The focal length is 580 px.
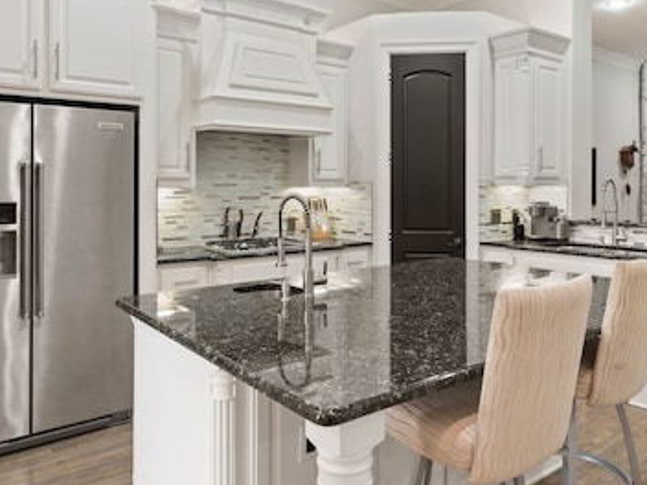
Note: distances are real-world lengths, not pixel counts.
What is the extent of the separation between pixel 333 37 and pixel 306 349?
142 inches

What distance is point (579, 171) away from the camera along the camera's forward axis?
4390mm

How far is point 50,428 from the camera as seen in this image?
120 inches

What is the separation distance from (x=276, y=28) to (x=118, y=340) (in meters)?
2.21

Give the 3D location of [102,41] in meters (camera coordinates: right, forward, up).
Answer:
(-1.14, 3.00, 1.05)

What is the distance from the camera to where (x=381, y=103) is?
4.34 metres

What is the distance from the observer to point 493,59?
4.25m

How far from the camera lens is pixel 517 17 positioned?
15.0 ft

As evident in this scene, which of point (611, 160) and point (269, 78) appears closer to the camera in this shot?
point (269, 78)

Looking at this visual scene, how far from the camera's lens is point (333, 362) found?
54.2 inches

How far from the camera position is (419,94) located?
431 cm

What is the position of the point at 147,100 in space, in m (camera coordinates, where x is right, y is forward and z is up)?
(-0.96, 3.19, 0.79)

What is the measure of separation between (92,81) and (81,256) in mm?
893

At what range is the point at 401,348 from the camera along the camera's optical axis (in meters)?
1.49

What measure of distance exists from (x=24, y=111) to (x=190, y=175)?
1.10m

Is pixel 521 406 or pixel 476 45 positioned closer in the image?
pixel 521 406

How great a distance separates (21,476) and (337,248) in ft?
7.50

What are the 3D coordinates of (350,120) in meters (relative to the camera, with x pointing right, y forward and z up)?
(0.22, 4.53, 0.98)

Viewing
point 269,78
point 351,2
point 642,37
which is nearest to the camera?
point 269,78

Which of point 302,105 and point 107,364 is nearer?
point 107,364

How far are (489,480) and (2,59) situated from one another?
8.94 feet

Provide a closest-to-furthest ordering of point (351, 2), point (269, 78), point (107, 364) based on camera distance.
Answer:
point (107, 364), point (269, 78), point (351, 2)

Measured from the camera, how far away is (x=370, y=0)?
505 cm
